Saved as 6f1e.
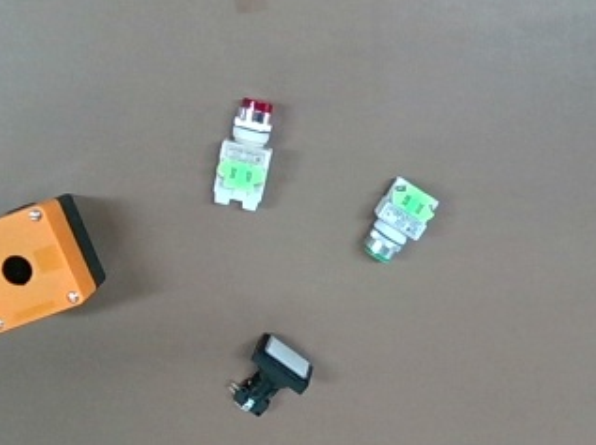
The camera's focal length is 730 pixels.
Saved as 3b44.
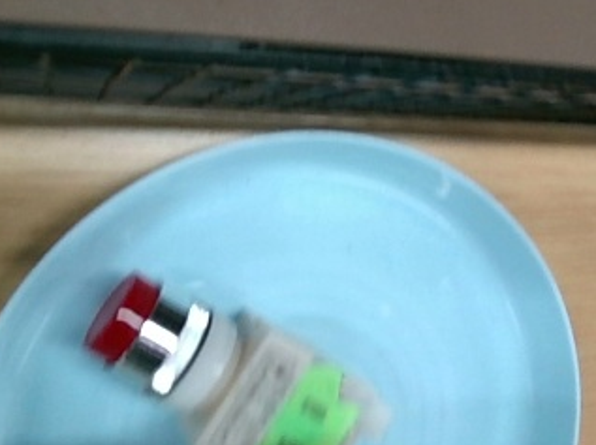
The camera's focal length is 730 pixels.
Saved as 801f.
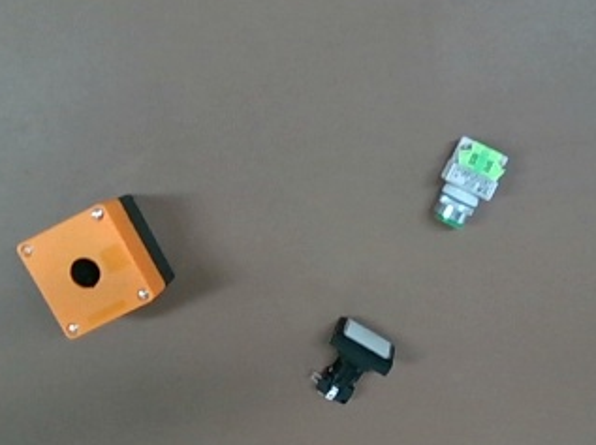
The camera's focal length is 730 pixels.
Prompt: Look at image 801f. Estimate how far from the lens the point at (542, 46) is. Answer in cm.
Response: The camera is 53.1 cm from the point at (542, 46).

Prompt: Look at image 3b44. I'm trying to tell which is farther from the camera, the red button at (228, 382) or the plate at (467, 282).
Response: The plate, it's more distant.

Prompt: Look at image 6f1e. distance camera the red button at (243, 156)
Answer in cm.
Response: Looks like 55.1 cm.

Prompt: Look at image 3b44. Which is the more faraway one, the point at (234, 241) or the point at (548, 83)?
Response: The point at (234, 241), I'd say.

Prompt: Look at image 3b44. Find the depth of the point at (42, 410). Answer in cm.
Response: Roughly 19.7 cm from the viewpoint.

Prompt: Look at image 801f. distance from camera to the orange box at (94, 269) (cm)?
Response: The orange box at (94, 269) sits about 52.8 cm away.

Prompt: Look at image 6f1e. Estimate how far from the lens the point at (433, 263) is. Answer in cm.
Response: Estimated at 59.1 cm.

